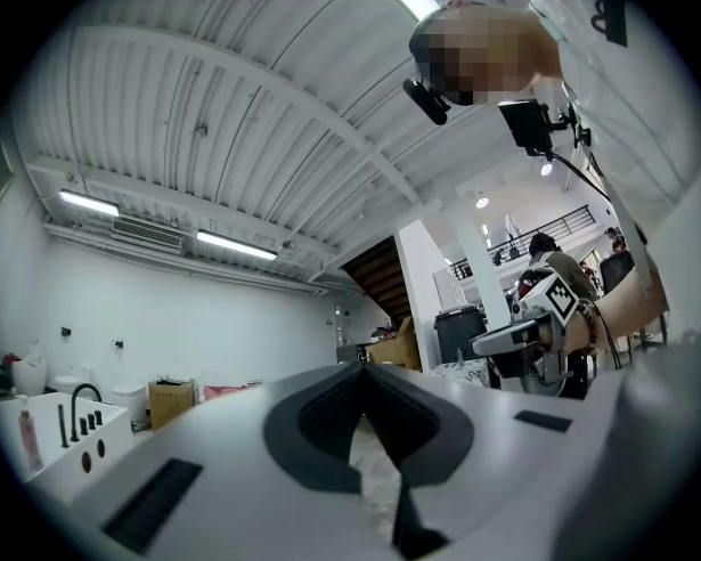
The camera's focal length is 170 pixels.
the point at column 319, row 219 depth (from camera) - 2.45 m.
closer to camera (the point at column 319, row 319 vs the point at column 405, row 122) - The point at column 405, row 122.
camera-to-point at column 265, row 341 distance - 3.14 m.
which nearer the point at column 424, row 257 or the point at column 439, row 352 - The point at column 439, row 352.
the point at column 335, row 335 camera range - 4.35 m.
